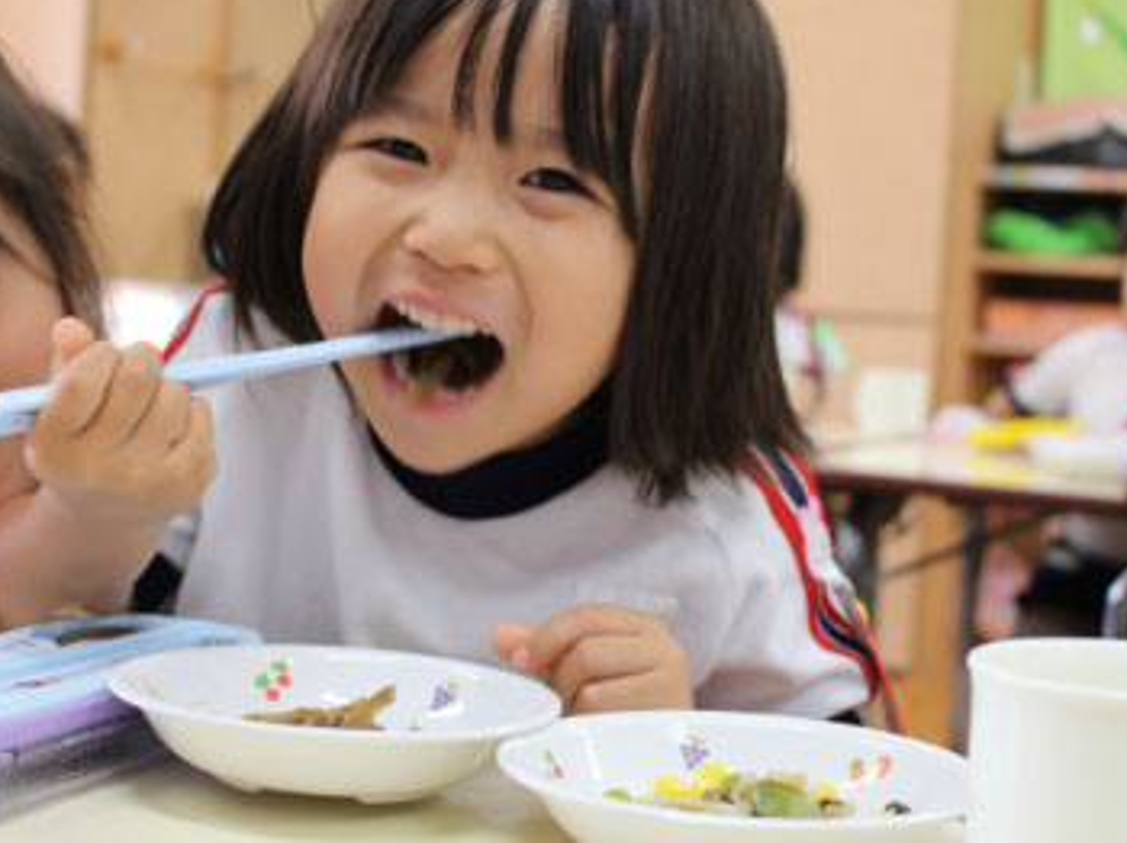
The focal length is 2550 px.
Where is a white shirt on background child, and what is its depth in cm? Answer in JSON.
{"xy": [1102, 410], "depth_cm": 299.8}
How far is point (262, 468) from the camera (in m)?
1.042
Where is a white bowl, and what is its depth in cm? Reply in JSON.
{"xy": [333, 677], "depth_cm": 87.4}
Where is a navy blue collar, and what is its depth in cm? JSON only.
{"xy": [513, 471], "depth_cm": 99.4}
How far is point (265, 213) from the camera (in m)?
1.002
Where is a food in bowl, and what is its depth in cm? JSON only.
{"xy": [751, 796], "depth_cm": 76.7}
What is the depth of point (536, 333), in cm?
90.8
